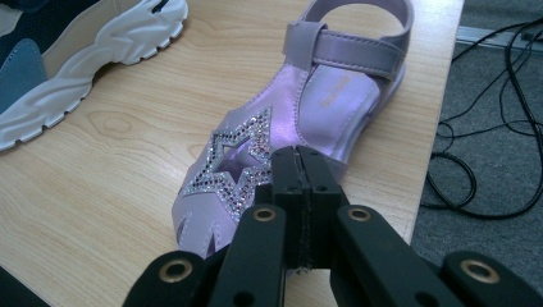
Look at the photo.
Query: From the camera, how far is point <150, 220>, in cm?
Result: 15.9
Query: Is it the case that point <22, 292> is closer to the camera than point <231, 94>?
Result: yes
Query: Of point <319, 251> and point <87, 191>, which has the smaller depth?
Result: point <319, 251>
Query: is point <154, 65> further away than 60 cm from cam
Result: no
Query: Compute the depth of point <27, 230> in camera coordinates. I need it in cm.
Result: 16.7
